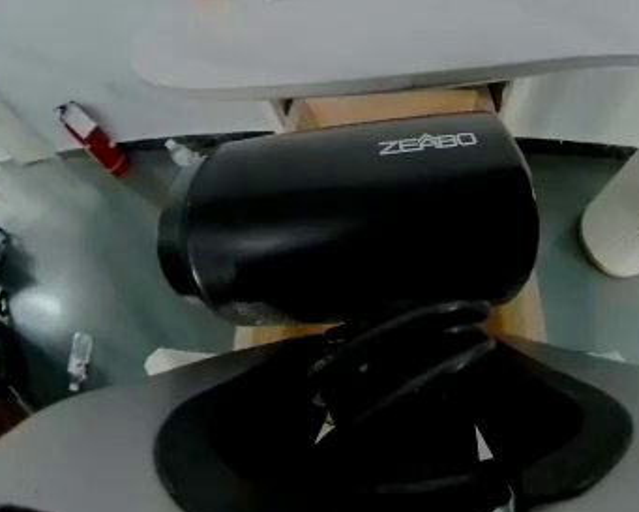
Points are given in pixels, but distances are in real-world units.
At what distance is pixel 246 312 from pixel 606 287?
91.8cm

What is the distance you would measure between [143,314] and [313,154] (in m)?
0.98

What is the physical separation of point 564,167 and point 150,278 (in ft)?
4.53

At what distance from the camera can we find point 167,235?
0.387ft

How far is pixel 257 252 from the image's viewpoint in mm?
106

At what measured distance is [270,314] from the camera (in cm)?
11.8

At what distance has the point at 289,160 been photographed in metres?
0.10

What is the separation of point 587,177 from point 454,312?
3.272 ft

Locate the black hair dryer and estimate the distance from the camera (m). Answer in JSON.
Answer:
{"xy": [351, 225], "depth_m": 0.095}

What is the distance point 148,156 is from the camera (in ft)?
3.53

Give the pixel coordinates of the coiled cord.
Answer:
(403, 357)

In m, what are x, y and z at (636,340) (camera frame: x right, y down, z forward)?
(0.823, 0.295, 0.478)

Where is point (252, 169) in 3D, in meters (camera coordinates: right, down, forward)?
(-0.026, -0.031, 0.105)

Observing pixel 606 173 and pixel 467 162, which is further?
pixel 606 173

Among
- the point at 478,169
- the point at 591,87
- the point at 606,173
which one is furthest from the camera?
the point at 606,173

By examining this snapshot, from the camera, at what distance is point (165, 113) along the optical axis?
2.965ft

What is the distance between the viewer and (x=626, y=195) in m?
0.42

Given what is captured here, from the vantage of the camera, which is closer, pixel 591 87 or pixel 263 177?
pixel 263 177

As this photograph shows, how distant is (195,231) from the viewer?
0.365 ft
